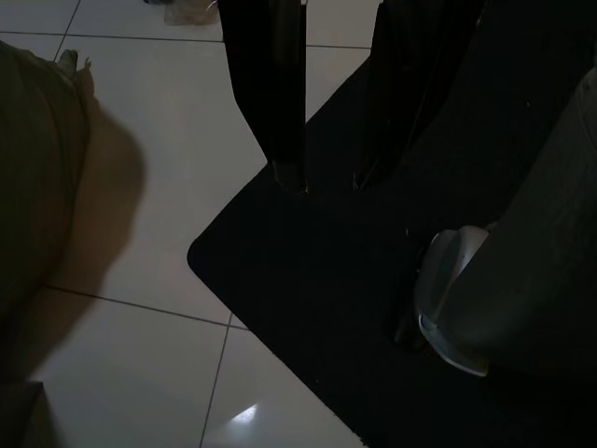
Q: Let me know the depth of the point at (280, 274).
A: 22.9 inches
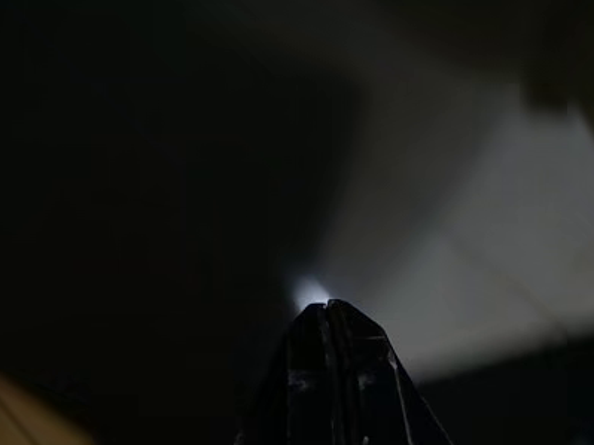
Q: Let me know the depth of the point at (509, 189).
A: 33.6 inches
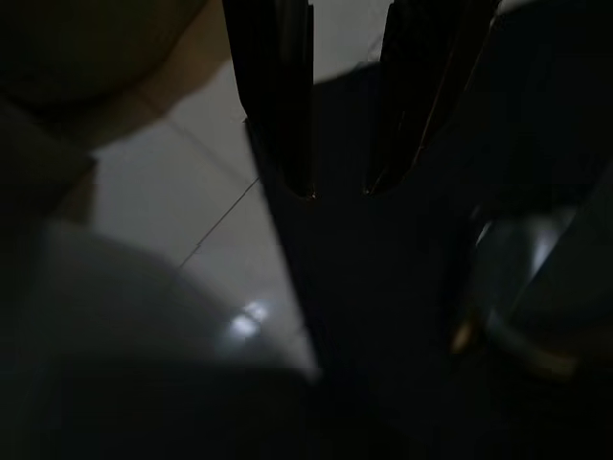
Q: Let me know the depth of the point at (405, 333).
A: 20.9 inches
